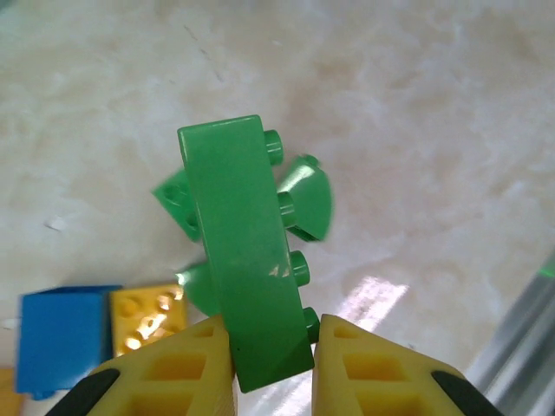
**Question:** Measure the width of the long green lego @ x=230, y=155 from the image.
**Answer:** 2.0 centimeters.

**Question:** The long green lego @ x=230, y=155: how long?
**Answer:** 6.5 centimeters.

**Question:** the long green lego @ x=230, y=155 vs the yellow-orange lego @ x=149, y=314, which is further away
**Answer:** The yellow-orange lego.

